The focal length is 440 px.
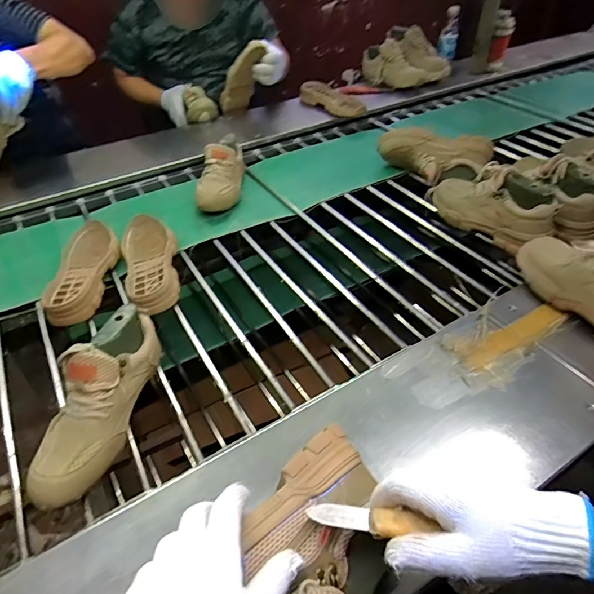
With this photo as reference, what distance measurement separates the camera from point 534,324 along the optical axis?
0.683m

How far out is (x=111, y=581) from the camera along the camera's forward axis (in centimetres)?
44.3

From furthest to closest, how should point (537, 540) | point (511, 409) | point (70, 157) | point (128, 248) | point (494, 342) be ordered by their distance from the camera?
1. point (70, 157)
2. point (128, 248)
3. point (494, 342)
4. point (511, 409)
5. point (537, 540)

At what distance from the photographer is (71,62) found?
1078 millimetres

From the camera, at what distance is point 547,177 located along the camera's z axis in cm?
87.9

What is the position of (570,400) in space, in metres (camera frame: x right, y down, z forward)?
(0.365, 0.138, 0.585)

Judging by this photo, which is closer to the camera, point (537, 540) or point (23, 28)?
point (537, 540)

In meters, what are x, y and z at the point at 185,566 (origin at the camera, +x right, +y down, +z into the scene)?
(-0.083, 0.201, 0.327)

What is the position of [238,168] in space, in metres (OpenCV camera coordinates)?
(-0.141, -0.309, 1.050)

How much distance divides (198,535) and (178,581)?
1.35 inches

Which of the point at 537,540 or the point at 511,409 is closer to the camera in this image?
the point at 537,540

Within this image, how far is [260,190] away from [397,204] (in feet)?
1.113

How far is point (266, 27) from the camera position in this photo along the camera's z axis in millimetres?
1433

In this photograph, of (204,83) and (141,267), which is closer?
(141,267)

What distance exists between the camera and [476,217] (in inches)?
35.14

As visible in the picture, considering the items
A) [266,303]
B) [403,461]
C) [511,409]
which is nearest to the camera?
[403,461]

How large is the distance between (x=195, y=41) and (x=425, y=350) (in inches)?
50.86

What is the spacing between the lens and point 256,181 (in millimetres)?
1144

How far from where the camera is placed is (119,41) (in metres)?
1.399

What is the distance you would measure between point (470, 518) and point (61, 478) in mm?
434

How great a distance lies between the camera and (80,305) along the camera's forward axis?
2.446ft

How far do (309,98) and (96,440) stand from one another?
1.227m

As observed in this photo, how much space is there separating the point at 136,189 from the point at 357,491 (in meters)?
0.939
